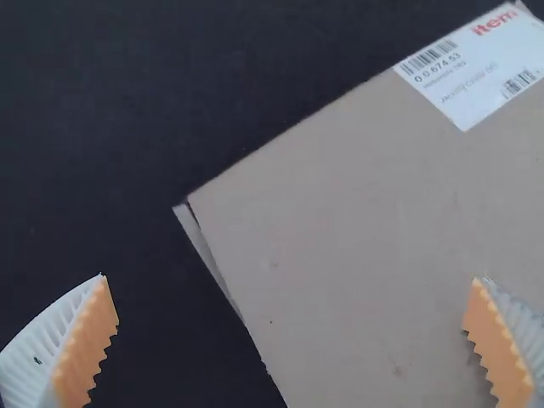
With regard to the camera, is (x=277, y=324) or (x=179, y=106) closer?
(x=277, y=324)

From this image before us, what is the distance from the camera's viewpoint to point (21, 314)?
0.272m

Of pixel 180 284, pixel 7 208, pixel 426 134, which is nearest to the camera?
pixel 426 134

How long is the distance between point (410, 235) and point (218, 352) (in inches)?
5.83

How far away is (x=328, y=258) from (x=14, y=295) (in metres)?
0.245

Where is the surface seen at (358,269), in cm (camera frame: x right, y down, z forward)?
(2.2, 1.9, 15.5)

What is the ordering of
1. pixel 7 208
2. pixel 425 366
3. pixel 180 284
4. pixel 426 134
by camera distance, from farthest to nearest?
1. pixel 7 208
2. pixel 180 284
3. pixel 426 134
4. pixel 425 366

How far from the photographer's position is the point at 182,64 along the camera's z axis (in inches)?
11.09

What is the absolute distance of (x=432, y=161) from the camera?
0.161m

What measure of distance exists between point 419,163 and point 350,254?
41 mm

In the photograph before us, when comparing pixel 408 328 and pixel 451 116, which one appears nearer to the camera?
pixel 408 328

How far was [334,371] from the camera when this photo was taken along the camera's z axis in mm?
145

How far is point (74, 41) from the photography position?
297mm

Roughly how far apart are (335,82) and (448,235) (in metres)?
0.146

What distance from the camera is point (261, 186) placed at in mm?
171

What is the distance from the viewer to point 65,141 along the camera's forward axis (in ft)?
0.934

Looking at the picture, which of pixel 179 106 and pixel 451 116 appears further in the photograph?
pixel 179 106

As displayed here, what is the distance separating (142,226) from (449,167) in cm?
18.5

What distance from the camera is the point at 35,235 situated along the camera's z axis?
0.278m

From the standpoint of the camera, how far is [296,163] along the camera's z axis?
0.171 metres

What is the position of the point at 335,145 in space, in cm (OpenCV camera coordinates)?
(1.5, -2.4, 17.1)

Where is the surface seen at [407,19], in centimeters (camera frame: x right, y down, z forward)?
(7.3, -12.3, 26.8)

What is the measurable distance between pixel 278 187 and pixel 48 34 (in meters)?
0.270
